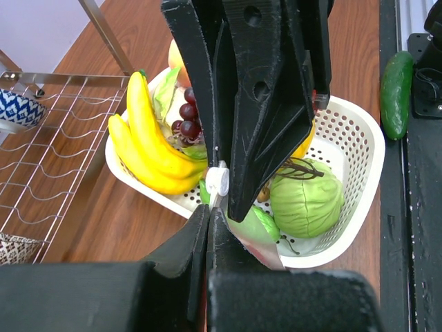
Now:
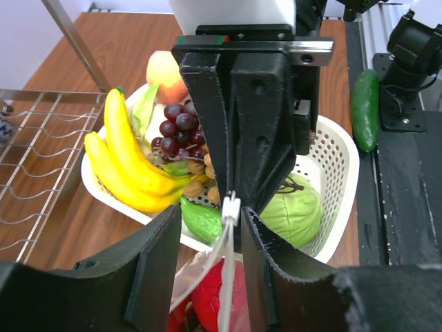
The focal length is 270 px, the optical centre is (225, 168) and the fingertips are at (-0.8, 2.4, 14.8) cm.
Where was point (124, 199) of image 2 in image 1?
[145, 181]
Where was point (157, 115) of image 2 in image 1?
[178, 98]
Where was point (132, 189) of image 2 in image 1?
[152, 171]
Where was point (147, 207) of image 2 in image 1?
[167, 189]
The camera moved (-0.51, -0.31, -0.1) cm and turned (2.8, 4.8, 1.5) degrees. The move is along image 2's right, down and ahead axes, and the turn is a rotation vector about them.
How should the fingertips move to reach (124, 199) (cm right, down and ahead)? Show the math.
Match in image 1: (145, 181)
Lens distortion: small
Corrected for the turn = (145, 181) rotated by (-2.8, -4.8, -1.5) degrees = (120, 197)
Disparity in x = 120 - 124 = -4 px, too small to triangulate
Depth by eye ≈ 37.5 cm
Right of the camera = (x - centre x) · depth / focal length = (124 - 225) · 37.5 / 270 = -14.0 cm
Down from the camera = (y - centre y) · depth / focal length = (199 - 168) · 37.5 / 270 = 4.3 cm
From the fingertips = (right, down, depth) - fingertips = (-14.0, 4.3, 37.5) - (-0.8, 2.4, 14.8) = (-13.2, 1.9, 22.7) cm
Between the fingers? no
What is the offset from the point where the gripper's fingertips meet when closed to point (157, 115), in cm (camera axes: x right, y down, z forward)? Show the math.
Match in image 1: (178, 98)
Lens distortion: small
Corrected for the turn = (178, 98) rotated by (-2.8, -4.8, -1.5) degrees = (153, 112)
Disparity in x = 153 - 157 = -4 px, too small to triangulate
Depth by eye ≈ 37.6 cm
Right of the camera = (x - centre x) · depth / focal length = (157 - 225) · 37.6 / 270 = -9.5 cm
Down from the camera = (y - centre y) · depth / focal length = (115 - 168) · 37.6 / 270 = -7.4 cm
From the fingertips = (right, down, depth) - fingertips = (-9.5, -7.4, 37.6) - (-0.8, 2.4, 14.8) = (-8.7, -9.8, 22.8) cm
Between the fingers? no
